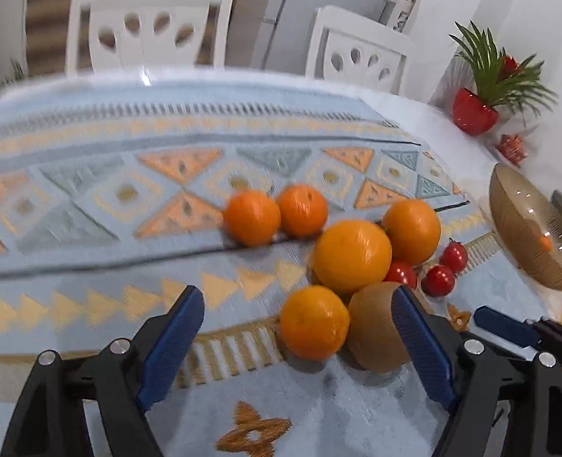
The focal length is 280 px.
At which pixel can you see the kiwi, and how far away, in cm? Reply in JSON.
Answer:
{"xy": [374, 327], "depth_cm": 14.8}

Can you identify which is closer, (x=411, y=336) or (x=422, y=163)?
(x=411, y=336)

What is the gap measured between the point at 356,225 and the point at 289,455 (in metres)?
0.158

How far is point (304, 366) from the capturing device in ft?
0.546

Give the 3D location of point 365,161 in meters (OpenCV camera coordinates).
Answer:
(0.105, -0.082, 0.336)

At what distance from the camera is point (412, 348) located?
8.7 cm

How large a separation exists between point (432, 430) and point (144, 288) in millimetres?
226

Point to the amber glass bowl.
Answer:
(532, 228)

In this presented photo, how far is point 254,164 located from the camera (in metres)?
0.276

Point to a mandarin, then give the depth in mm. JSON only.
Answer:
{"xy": [314, 321], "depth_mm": 151}

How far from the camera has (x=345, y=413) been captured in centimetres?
14.9

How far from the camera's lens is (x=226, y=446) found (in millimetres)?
122

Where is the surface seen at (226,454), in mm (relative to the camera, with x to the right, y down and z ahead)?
(-32, 124, 119)

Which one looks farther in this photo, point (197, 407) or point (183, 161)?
point (183, 161)

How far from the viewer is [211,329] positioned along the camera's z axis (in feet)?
0.548

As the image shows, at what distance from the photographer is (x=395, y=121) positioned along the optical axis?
1.685ft

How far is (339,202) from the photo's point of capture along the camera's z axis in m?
0.279

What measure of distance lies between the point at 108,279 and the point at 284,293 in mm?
123

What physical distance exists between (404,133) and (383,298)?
385 millimetres
